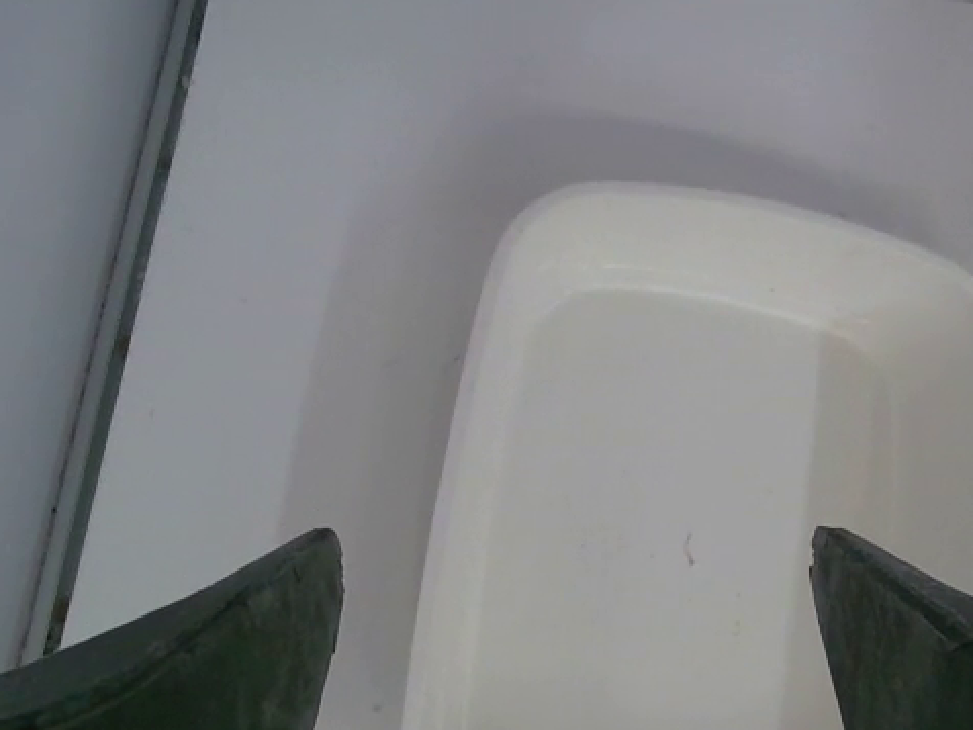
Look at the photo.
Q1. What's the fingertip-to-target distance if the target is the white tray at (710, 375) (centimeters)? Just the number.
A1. 32.6

